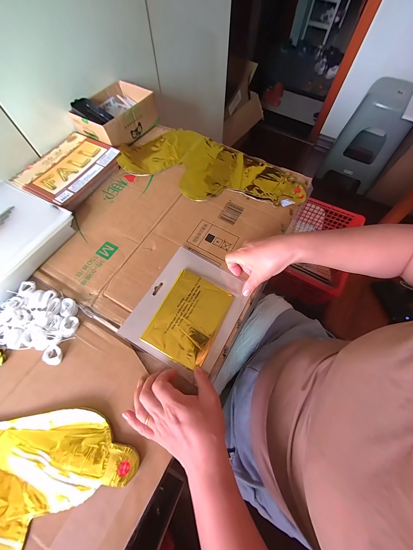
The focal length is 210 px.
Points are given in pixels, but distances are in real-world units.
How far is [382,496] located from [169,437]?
21.1cm

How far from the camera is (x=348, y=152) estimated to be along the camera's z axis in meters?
1.89

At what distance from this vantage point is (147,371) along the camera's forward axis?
326 millimetres

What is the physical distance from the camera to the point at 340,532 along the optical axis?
15.5 centimetres

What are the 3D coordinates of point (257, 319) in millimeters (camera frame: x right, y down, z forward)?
(137, 120, 555)

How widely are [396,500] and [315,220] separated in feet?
3.03

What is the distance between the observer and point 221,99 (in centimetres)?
111.2

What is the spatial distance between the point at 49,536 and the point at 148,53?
41.08 inches

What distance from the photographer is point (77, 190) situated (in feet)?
1.49

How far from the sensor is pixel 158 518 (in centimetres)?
66.0

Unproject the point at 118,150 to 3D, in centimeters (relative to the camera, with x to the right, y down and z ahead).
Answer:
(-21.6, -30.5, 50.4)

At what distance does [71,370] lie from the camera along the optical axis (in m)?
0.32

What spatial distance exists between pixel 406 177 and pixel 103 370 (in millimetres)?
2132

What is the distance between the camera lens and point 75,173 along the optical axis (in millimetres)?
476

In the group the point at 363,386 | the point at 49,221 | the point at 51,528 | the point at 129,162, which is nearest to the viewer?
the point at 363,386

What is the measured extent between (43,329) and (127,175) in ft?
1.26

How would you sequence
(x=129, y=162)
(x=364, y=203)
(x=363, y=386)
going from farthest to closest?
(x=364, y=203) > (x=129, y=162) > (x=363, y=386)

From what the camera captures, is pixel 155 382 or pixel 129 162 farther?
pixel 129 162

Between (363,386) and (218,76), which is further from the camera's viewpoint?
(218,76)

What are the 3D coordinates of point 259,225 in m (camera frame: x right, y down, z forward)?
(0.116, -0.107, 0.450)

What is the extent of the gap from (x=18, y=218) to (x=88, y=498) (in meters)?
0.49

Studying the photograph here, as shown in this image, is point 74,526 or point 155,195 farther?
point 155,195

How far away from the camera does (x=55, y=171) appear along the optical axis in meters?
0.48
